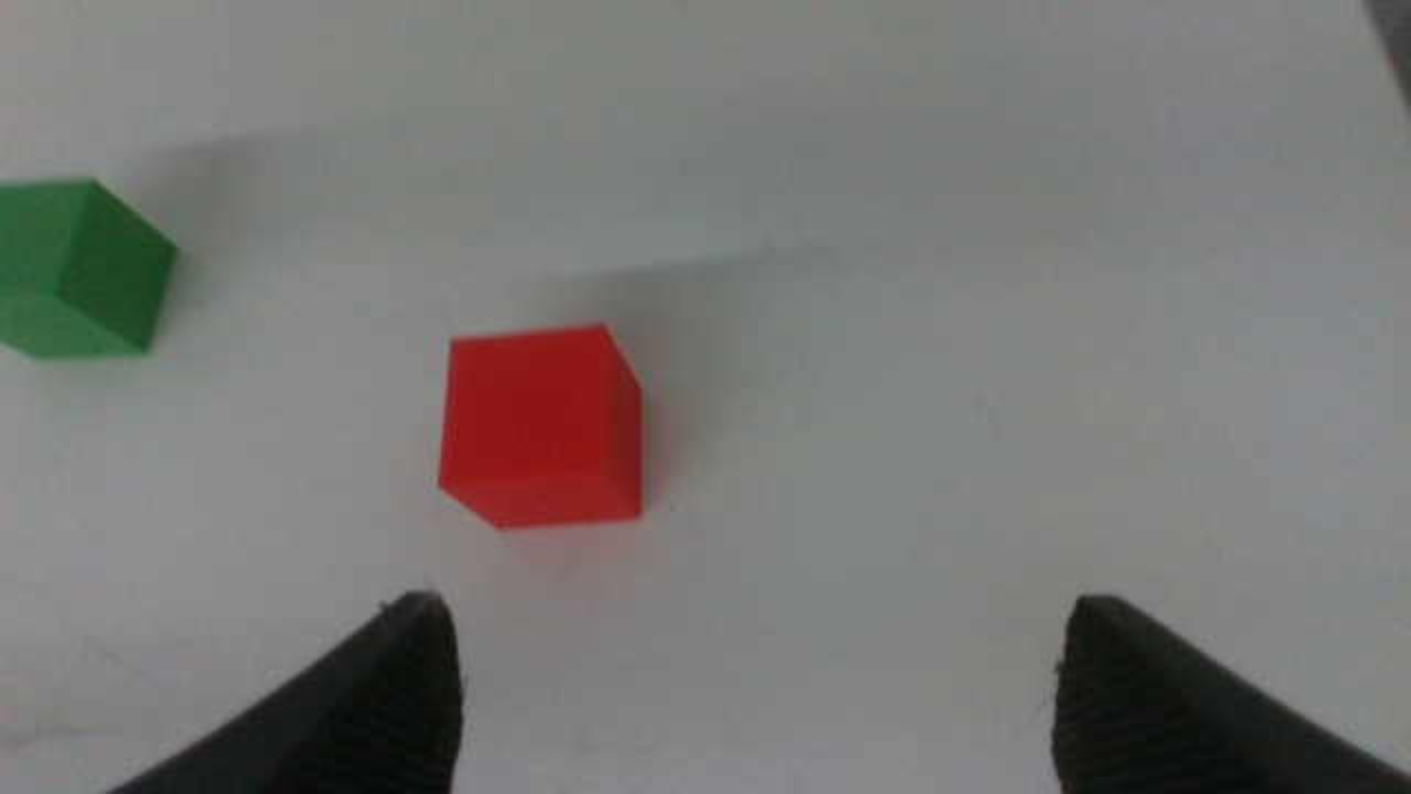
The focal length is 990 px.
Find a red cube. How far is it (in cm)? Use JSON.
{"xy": [541, 424], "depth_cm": 29.5}
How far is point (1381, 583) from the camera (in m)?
0.283
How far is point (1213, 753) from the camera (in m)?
0.086
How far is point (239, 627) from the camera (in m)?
0.337
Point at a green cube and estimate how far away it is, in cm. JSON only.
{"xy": [80, 270], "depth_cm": 36.3}
